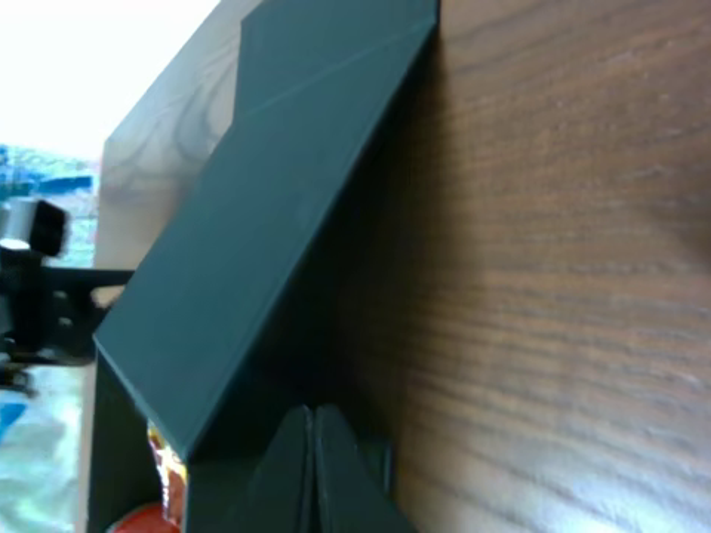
Of the spot at (x=575, y=71) and the spot at (x=342, y=391), the one farther from the camera is the spot at (x=342, y=391).
From where the picture was taken, the spot at (x=193, y=283) is about 20.9 cm away.
Of the pair the spot at (x=242, y=250) and the spot at (x=348, y=292), the one farther out is the spot at (x=348, y=292).
Measured from the camera, the spot at (x=27, y=308) is 32.3 cm away.
The estimated distance from the spot at (x=27, y=308) to the spot at (x=242, y=250) is 23.4 cm.
